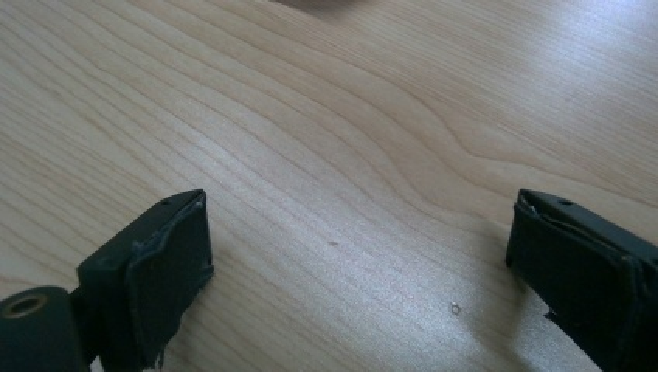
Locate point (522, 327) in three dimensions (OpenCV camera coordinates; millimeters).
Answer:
(54, 39, 93)

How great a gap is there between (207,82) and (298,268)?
84 millimetres

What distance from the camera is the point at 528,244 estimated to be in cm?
8.1

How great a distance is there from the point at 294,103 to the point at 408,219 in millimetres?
61

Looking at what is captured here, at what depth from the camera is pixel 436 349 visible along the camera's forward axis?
0.298 feet

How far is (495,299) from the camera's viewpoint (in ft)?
0.316

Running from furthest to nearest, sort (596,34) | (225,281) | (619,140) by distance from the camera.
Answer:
(596,34) → (619,140) → (225,281)

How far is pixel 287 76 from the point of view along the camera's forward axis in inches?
5.32

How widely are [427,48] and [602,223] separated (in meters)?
0.099

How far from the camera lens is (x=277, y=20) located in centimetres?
15.0

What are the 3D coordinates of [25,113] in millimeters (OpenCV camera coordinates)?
(-116, -28, 128)

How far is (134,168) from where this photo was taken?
0.117 meters

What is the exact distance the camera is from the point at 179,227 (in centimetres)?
7.3

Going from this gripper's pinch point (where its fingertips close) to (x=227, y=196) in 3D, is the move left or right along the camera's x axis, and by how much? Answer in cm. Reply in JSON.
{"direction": "left", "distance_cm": 4.2}

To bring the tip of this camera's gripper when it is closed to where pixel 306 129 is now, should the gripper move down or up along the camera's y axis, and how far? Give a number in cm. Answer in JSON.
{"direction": "up", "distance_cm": 2.9}

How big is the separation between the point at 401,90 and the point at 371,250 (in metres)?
0.065

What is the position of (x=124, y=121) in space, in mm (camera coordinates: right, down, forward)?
(-76, -25, 126)

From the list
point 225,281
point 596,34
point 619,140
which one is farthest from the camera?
point 596,34

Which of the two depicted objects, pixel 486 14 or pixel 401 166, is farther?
pixel 486 14

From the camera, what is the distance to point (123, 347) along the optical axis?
6.0cm

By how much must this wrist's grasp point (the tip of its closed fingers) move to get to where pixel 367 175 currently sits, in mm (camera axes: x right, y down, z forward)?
(4, -12, 2)

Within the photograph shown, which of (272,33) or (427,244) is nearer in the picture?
(427,244)

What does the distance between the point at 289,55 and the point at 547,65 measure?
106 mm

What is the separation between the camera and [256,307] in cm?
9.6

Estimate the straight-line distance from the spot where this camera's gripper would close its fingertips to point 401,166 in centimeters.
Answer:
2.3

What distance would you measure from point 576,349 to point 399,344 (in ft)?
0.158
